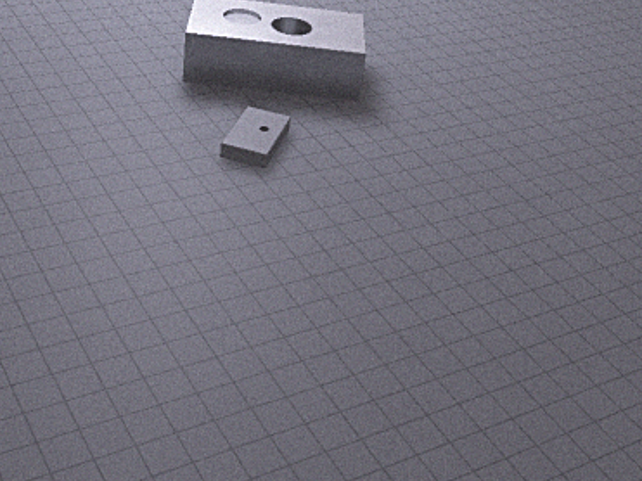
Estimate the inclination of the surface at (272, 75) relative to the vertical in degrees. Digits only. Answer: 0
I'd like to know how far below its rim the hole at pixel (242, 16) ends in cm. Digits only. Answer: 0.5
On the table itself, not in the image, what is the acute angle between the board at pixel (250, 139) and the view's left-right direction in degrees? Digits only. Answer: 75
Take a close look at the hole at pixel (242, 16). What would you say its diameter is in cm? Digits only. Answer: 3.5
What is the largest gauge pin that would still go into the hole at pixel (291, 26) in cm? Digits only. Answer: 3.9
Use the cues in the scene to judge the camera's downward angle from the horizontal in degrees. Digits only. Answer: 36
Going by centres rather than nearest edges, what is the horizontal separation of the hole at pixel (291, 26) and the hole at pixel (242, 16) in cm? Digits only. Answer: 4.7
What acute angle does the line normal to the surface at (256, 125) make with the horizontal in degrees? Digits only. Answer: 88
